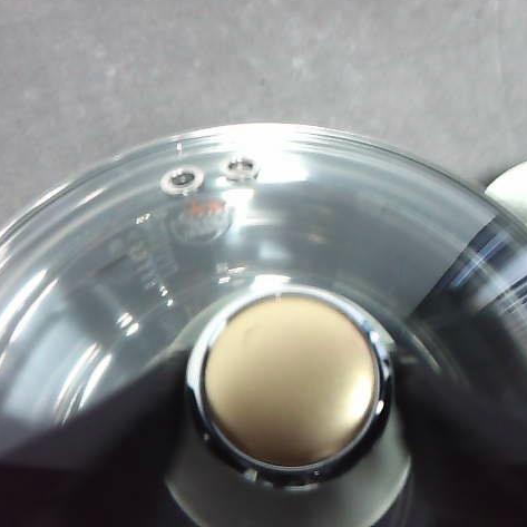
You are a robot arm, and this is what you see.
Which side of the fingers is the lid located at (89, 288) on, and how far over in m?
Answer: left by 0.081 m
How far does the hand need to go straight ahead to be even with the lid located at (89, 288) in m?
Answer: 0.074 m
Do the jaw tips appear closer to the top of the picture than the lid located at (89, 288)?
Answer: no
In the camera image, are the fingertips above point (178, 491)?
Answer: yes
